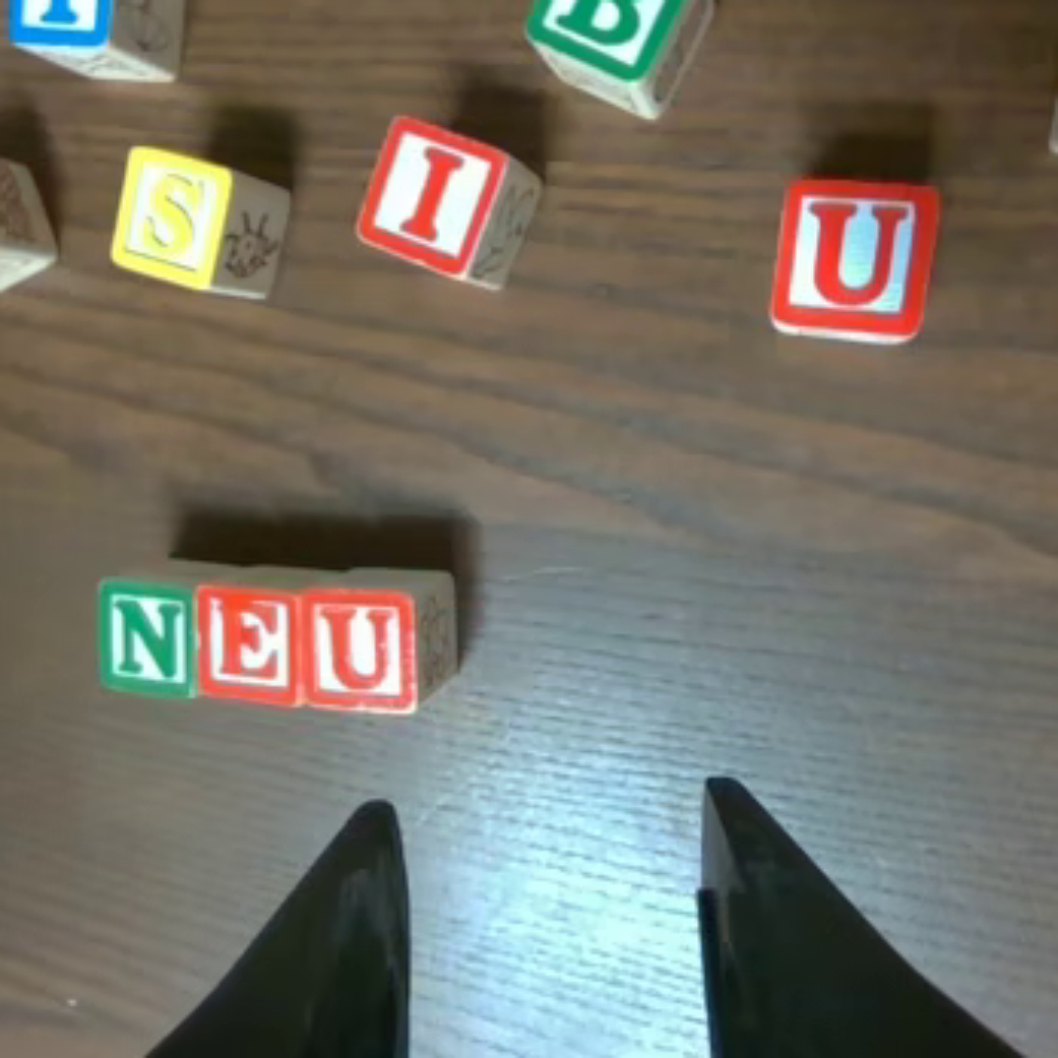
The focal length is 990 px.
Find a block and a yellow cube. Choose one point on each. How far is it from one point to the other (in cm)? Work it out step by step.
Block: at (455, 196), depth ≈ 22.3 cm
Yellow cube: at (205, 221), depth ≈ 24.1 cm
Gap in the image plane ≈ 6.2 cm
Depth gap = 24.1 − 22.3 = 1.8 cm
Total distance = √(gap in the image plane² + depth gap²) = √(6.2² + 1.8²) = 6.5 cm
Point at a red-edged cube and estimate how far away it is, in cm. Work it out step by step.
Position in the image: (861, 227)
Edge pixels: (846, 340), (864, 185)
Apparent span = √((864 − 846)² + (340 − 185)²) = 156 px
Physical span ≈ 3.1 cm
Depth = focal length × physical span / apparent span = 990 × 3.1 / 156 = 19.7 cm
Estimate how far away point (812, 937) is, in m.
0.07
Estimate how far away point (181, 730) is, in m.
0.30
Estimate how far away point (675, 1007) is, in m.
0.26
